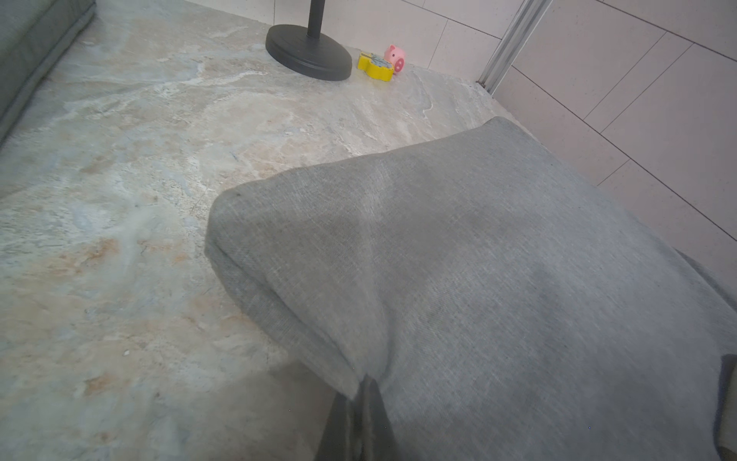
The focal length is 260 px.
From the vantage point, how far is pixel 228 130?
8.27 inches

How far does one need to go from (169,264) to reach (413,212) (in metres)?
0.14

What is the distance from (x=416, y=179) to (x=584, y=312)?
0.398 ft

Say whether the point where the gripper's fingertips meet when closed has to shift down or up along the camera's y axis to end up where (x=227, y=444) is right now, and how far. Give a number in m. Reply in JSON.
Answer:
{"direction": "down", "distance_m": 0.024}

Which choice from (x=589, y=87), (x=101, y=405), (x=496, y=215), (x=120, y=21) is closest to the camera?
(x=101, y=405)

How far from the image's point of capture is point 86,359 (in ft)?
0.34

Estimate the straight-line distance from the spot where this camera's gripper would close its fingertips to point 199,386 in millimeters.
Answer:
69

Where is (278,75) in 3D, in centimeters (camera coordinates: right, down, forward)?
(-9.3, -17.3, 29.1)

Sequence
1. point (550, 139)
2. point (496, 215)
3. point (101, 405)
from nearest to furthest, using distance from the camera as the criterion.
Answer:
point (101, 405), point (496, 215), point (550, 139)

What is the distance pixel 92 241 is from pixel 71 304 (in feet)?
0.11

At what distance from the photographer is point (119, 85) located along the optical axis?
7.96 inches

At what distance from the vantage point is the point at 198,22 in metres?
0.31

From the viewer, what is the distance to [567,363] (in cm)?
10.8

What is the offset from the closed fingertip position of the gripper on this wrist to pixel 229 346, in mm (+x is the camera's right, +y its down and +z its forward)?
(-61, -3, 24)

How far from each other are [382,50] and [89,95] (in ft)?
1.44

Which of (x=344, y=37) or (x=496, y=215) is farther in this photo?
(x=344, y=37)

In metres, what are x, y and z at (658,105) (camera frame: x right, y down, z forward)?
(0.418, -0.175, 0.360)

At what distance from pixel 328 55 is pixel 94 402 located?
367mm

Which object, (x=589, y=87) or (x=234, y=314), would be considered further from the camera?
(x=589, y=87)

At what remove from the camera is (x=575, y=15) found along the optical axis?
0.44 meters

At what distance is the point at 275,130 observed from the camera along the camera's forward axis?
23.0 cm

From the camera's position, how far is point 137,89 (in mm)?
206

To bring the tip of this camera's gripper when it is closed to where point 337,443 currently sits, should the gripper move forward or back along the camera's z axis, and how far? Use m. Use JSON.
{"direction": "back", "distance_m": 0.031}

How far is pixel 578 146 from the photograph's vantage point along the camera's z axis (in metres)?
0.44

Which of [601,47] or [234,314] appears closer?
[234,314]

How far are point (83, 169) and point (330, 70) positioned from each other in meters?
0.26

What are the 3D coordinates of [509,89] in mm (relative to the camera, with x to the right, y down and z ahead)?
(317, -296, 546)
